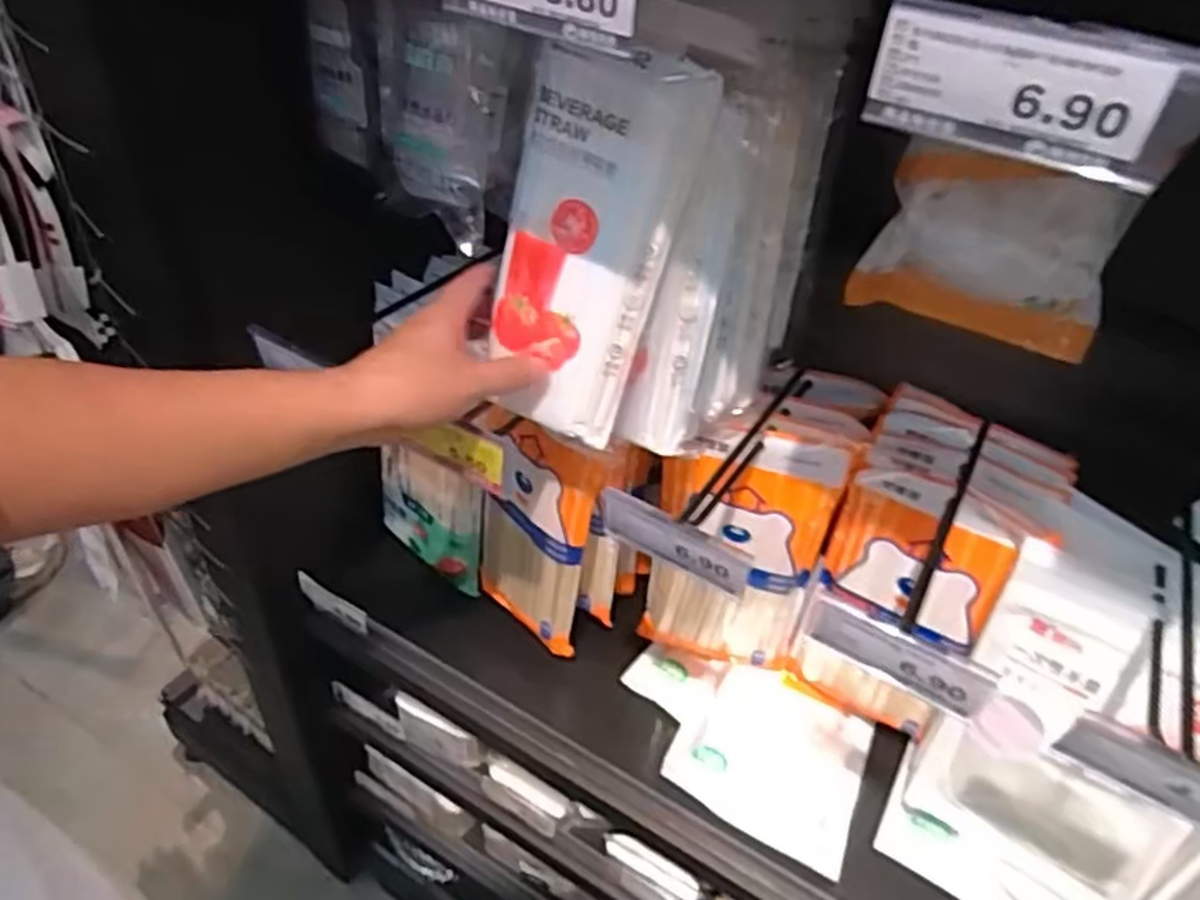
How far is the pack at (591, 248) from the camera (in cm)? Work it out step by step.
Opposite edges: (640, 50), (527, 418)
Physical span ≈ 24.1 cm
Span in pixels = √((640 − 527)² + (418 − 50)²) = 385 px
Focal length ≈ 830 px
Distance = focal length × physical span ÷ span in pixels = 830 × 24.1 ÷ 385 = 52.0 cm
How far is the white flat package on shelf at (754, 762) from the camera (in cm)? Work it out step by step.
Opposite edges: (683, 720), (854, 816)
Physical span ≈ 17.6 cm
Span in pixels = √((854 − 683)² + (816 − 720)²) = 196 px
Distance = focal length × physical span ÷ span in pixels = 830 × 17.6 ÷ 196 = 74.5 cm
